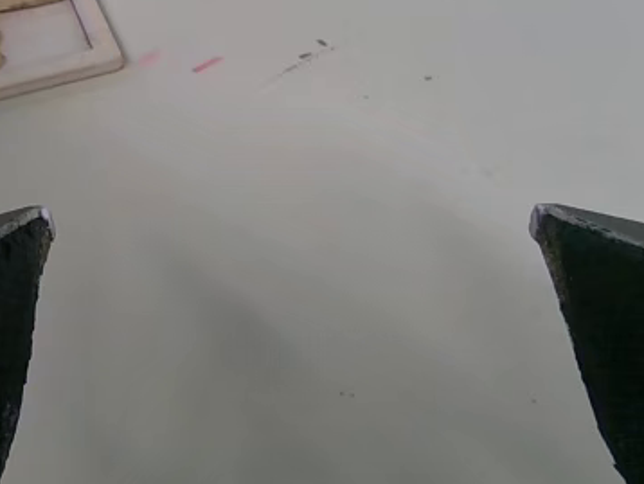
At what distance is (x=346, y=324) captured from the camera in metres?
0.155

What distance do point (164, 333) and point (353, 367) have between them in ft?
0.131

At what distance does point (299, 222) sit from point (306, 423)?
53mm

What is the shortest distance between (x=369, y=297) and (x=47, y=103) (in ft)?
0.379

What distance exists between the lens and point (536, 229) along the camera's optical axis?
0.109 meters

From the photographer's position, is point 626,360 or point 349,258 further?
point 349,258

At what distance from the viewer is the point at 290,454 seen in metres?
0.134

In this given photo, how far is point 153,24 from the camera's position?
0.237m

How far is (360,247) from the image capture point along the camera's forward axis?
170mm

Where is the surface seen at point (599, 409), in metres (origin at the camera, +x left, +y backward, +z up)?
(-0.033, -0.093, -0.020)

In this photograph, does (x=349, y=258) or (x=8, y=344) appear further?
(x=349, y=258)

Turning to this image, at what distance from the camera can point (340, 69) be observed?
0.733ft

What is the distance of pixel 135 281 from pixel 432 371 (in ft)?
0.218

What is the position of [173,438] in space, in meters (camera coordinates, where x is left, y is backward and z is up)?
(0.028, -0.135, -0.037)

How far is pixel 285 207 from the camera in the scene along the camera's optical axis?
178 mm

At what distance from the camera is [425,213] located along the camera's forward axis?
0.180 m

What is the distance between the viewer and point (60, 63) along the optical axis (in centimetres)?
21.3

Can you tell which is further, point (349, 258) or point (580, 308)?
point (349, 258)

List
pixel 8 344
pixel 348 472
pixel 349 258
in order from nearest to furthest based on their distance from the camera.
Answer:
pixel 8 344 → pixel 348 472 → pixel 349 258

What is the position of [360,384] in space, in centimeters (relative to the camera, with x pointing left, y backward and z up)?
(-0.7, -14.5, -2.8)

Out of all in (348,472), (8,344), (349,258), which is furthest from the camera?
(349,258)

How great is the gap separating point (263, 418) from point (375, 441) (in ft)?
0.069

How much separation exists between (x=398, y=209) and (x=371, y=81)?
57 mm
